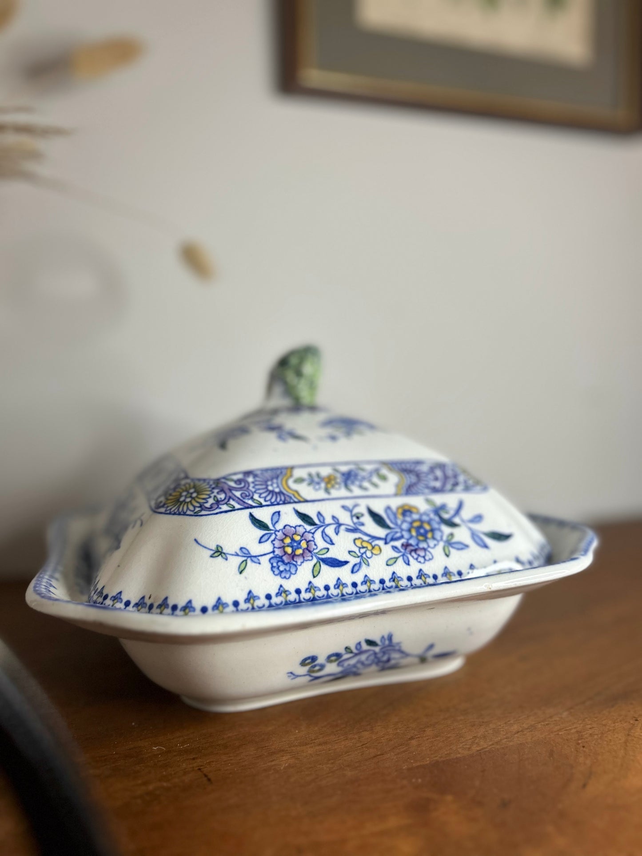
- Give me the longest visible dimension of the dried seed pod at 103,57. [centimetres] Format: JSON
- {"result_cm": 4.6}
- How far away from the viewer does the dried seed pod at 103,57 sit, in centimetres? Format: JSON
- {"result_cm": 58.6}
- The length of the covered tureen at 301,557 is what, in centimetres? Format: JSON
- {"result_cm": 23.9}
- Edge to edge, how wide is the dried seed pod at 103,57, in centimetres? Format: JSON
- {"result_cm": 2.0}
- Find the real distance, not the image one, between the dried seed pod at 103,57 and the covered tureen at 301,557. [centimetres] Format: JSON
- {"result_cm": 35.4}
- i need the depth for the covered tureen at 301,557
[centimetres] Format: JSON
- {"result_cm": 40.0}
